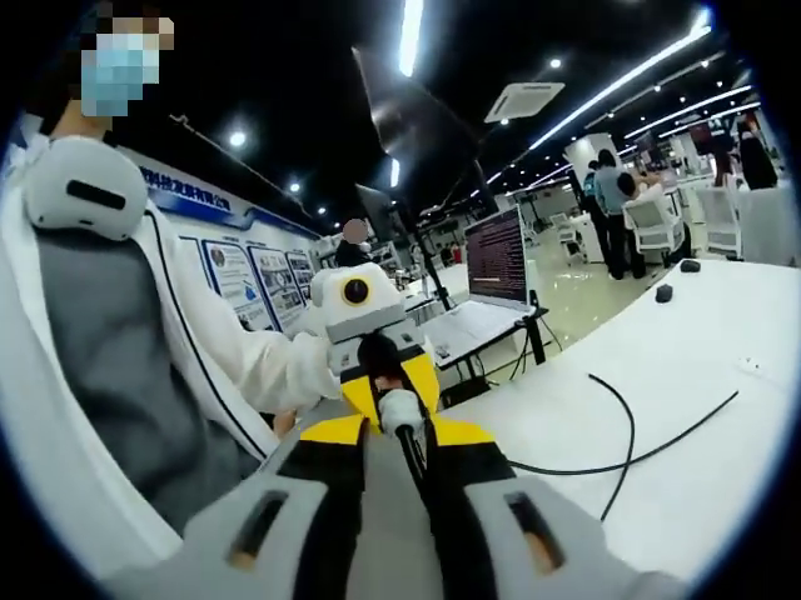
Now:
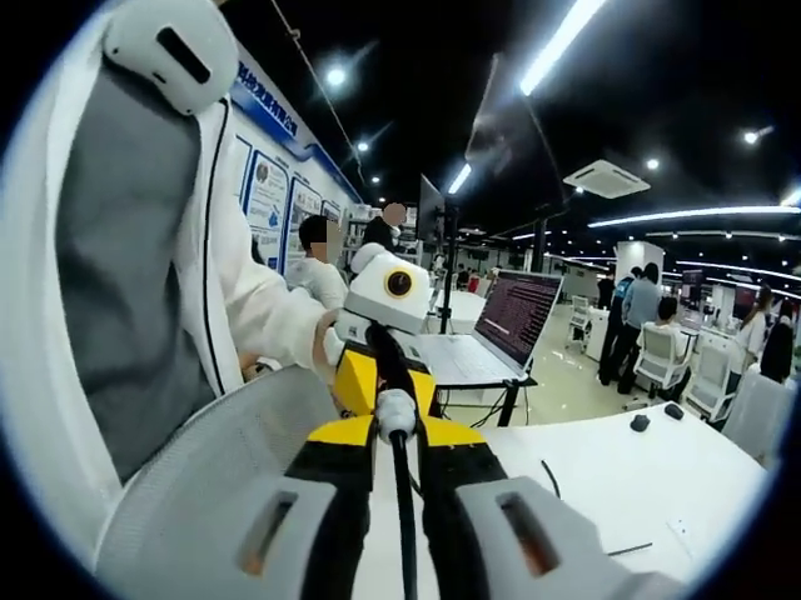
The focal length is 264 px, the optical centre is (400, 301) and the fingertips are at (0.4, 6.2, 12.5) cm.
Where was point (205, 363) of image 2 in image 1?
[239, 438]
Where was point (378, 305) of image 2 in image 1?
[353, 320]
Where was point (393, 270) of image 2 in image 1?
[345, 282]
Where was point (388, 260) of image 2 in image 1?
[338, 276]
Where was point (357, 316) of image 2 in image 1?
[345, 342]
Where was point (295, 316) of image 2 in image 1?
[307, 360]
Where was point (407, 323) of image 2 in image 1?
[386, 317]
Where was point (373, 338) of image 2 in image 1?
[363, 352]
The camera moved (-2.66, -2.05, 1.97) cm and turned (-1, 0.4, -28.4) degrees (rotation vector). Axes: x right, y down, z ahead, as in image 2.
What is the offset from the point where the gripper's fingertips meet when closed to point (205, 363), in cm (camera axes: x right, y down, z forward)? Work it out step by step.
In image 1: (239, 438)
Lens distortion: too large to triangulate
Depth ~ 22.4 cm
Right of the camera ~ -21.1 cm
Down from the camera ~ 6.7 cm
Offset = (right, down, depth) - fingertips = (-21.1, 6.7, 22.4) - (0.4, 6.2, 12.5) = (-21.5, 0.5, 9.9) cm
Would closing now pinch that exact spot? no
